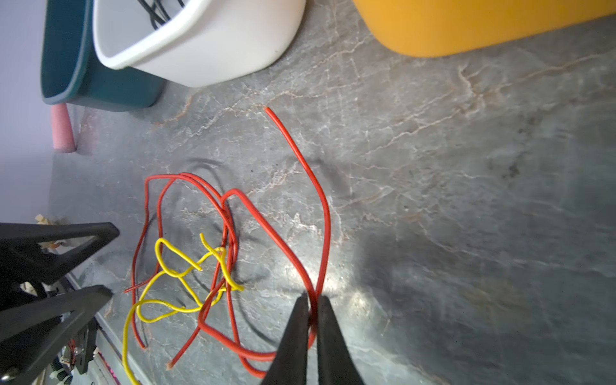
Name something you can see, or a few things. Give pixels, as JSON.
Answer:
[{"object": "red cable", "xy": [293, 147]}]

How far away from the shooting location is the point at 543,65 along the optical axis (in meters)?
0.085

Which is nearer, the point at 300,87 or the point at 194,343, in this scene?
the point at 300,87

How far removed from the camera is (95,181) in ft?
1.086

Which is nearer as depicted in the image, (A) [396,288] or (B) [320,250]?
(A) [396,288]

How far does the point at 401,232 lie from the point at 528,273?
48mm

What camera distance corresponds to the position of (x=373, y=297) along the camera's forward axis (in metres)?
0.113

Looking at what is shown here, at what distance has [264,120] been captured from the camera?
158 millimetres

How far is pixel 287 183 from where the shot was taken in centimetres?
14.5

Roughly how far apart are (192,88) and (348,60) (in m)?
0.159

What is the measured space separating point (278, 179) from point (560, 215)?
0.136 meters

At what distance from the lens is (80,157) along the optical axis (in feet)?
1.224

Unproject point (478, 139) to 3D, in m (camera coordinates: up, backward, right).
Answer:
(0.019, -0.094, 0.073)

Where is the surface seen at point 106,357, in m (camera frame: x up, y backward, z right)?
(-0.211, -0.282, -0.269)

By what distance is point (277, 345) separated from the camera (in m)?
0.143

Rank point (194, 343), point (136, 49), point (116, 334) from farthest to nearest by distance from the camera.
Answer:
point (116, 334) → point (194, 343) → point (136, 49)

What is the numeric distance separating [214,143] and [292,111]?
0.273 feet

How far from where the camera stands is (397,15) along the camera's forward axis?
0.072 meters
